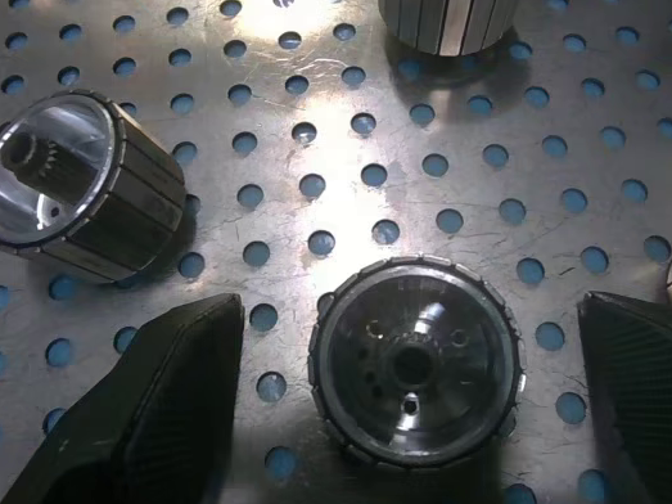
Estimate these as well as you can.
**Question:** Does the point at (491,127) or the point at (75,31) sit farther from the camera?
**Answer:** the point at (75,31)

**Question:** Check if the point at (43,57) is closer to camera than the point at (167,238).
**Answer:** no

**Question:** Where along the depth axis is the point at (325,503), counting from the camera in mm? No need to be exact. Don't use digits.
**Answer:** ninety-eight millimetres

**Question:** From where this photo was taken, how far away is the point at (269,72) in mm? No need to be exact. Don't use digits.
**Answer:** one hundred thirty-seven millimetres

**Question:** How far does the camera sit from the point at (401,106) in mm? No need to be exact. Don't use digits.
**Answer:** one hundred thirty millimetres

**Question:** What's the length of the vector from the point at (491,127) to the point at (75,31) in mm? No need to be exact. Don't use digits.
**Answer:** one hundred twenty-one millimetres

